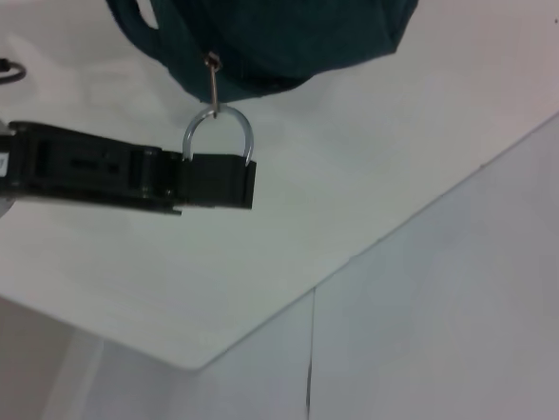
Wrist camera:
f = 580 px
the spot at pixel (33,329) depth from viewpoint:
127 cm.
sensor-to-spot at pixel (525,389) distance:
36 cm.
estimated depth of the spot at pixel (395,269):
53 cm.
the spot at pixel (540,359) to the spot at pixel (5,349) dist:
115 cm.
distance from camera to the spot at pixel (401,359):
46 cm.
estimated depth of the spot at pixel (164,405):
82 cm.
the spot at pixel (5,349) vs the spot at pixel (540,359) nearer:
The spot at pixel (540,359).
